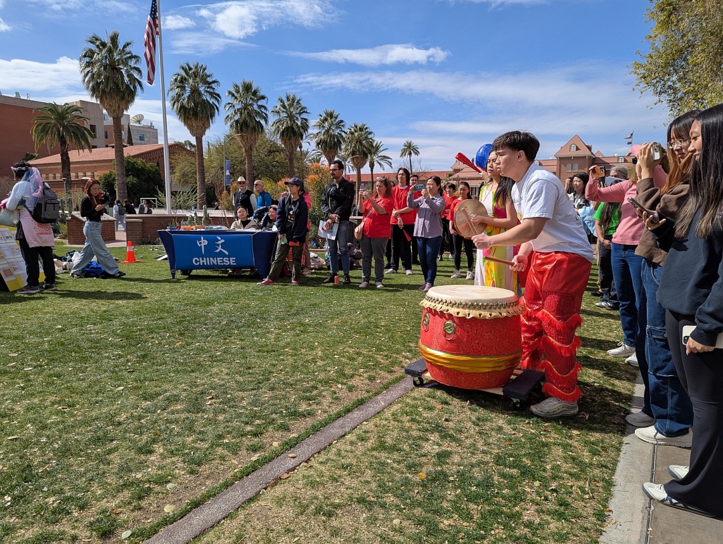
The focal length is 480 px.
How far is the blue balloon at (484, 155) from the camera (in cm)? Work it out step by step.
Endpoints: (490, 143), (480, 169)
Physical span ≈ 30.1 cm
Apparent span = √((490 − 480)² + (169 − 143)²) = 28 px
Distance = focal length × physical span ÷ apparent span = 480 × 30.1 ÷ 28 = 516.0 cm
